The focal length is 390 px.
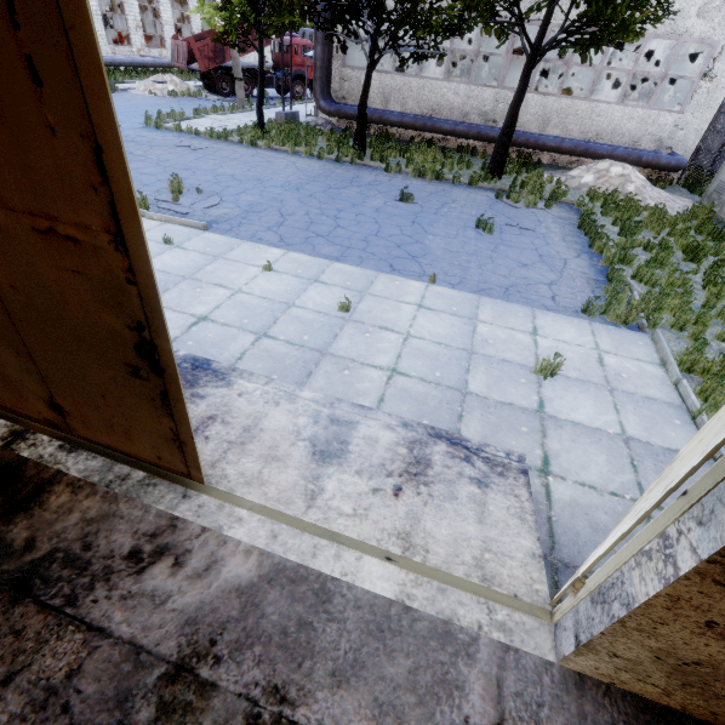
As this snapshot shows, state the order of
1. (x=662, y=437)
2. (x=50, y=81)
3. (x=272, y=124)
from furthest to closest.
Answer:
(x=272, y=124), (x=662, y=437), (x=50, y=81)

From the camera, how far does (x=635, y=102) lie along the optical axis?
27.7 m

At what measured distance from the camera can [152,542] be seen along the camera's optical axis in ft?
9.20

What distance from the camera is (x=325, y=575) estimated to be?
2.77 metres

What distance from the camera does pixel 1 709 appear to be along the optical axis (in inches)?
79.5

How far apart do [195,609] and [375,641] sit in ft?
3.94

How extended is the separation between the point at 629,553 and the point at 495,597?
3.49ft

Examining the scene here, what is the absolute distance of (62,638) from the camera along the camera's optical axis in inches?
90.3

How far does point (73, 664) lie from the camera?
2202 mm

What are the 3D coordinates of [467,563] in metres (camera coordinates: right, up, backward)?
(0.81, -1.56, -3.00)

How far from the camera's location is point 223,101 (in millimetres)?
26003

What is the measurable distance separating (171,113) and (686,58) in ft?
88.1

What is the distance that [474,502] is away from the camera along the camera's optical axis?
3.61 metres

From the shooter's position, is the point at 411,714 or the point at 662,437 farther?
the point at 662,437

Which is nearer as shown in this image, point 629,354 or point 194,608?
point 194,608

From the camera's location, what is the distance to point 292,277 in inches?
287

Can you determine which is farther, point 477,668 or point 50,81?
point 477,668

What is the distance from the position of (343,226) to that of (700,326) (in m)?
7.69

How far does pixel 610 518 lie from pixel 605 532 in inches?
8.3

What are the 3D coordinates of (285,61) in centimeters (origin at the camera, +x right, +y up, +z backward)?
(-583, 2259, -2960)

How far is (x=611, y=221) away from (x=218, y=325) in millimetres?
12954

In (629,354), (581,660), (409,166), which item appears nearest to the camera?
(581,660)

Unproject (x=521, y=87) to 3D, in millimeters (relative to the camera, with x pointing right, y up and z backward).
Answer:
(5622, 9714, -14112)
